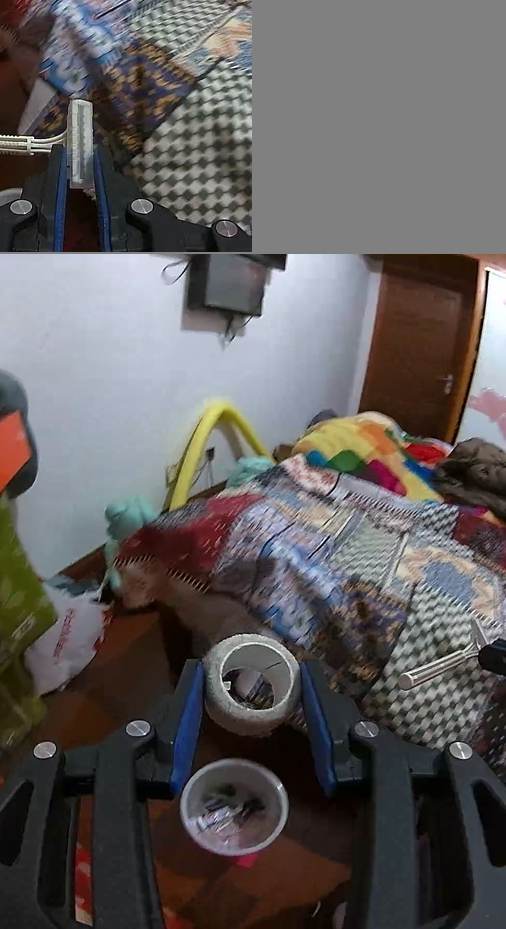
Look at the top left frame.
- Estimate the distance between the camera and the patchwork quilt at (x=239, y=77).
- The camera is 37.1 centimeters from the patchwork quilt at (x=239, y=77).
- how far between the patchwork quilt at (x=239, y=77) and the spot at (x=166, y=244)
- Best guess: 35.4 centimeters.
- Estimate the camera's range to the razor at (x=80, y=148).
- About 12.6 centimeters.
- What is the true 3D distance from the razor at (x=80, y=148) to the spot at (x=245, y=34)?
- Just about 42.3 centimeters.
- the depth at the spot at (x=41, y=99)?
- 40.5 centimeters.
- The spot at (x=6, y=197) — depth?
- Estimated at 55.2 centimeters.
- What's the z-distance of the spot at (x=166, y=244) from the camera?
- Roughly 6.7 centimeters.
